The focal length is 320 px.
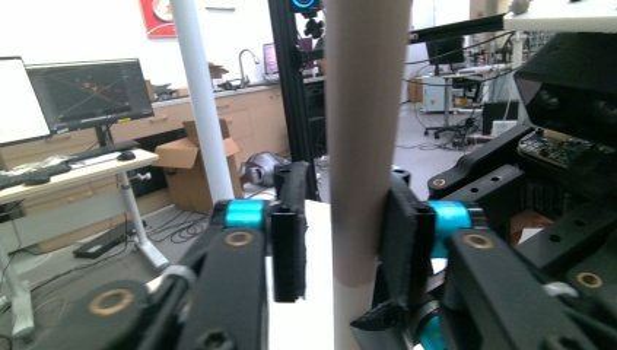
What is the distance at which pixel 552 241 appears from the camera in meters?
0.102

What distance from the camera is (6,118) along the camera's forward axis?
1.371 m

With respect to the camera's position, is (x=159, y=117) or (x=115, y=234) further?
(x=159, y=117)

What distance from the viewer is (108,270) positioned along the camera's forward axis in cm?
177.0

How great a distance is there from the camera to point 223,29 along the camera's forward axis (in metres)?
3.216

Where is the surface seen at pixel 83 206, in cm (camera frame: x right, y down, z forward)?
(-119.0, 16.6, 166.8)

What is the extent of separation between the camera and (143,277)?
165.4 cm

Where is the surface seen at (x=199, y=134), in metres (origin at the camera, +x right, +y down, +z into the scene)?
(-0.089, -0.033, 0.257)

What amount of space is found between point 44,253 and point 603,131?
9.022 ft

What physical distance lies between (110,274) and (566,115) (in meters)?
2.079

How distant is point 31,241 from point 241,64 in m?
2.445

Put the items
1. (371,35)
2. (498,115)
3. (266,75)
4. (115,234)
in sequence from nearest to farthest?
(371,35), (115,234), (498,115), (266,75)

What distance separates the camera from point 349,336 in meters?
0.104

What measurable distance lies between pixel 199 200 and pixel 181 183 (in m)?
0.196

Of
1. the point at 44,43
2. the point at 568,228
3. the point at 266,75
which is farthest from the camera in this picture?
the point at 266,75

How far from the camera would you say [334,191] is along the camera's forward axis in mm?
86

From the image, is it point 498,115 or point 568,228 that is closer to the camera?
point 568,228

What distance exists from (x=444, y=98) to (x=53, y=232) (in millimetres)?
4230

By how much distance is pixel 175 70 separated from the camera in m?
2.933

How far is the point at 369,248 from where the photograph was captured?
0.090m

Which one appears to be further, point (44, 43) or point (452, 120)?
point (452, 120)

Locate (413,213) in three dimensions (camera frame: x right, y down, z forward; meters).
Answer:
(0.022, 0.008, 0.066)

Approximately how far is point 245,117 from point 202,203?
3.567 feet
